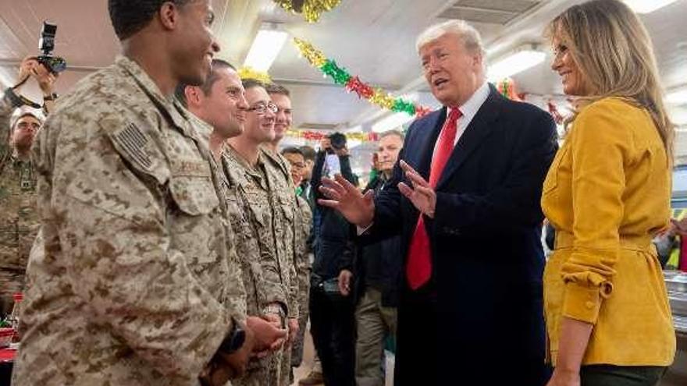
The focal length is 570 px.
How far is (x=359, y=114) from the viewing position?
459 inches

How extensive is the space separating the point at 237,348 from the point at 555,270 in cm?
79

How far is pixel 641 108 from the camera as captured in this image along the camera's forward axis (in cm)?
134

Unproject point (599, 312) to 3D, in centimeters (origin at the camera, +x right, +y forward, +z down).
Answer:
(58, 127, 27)

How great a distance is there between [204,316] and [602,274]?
0.84m

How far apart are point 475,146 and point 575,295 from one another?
2.35ft

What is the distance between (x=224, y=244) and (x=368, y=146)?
14485mm

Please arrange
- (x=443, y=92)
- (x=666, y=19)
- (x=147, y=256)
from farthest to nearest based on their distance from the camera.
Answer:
(x=666, y=19), (x=443, y=92), (x=147, y=256)

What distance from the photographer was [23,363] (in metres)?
1.07

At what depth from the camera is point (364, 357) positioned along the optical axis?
12.0ft

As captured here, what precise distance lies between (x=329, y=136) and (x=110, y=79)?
9.08 feet

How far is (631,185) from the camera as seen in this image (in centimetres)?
131

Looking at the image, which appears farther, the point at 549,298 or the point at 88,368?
the point at 549,298

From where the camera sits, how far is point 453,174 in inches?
73.9

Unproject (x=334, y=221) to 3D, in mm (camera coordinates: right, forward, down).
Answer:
(-62, 3924, 200)

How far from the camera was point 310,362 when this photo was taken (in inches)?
218

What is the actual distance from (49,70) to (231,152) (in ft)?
2.92

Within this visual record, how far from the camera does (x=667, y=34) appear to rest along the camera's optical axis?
254 inches

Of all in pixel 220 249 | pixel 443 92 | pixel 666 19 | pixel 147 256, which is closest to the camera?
pixel 147 256

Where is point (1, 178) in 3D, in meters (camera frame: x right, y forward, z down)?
(-2.05, 3.39, -0.09)

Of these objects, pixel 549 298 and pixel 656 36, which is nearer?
pixel 549 298

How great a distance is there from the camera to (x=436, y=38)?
2057 millimetres

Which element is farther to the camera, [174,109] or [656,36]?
[656,36]
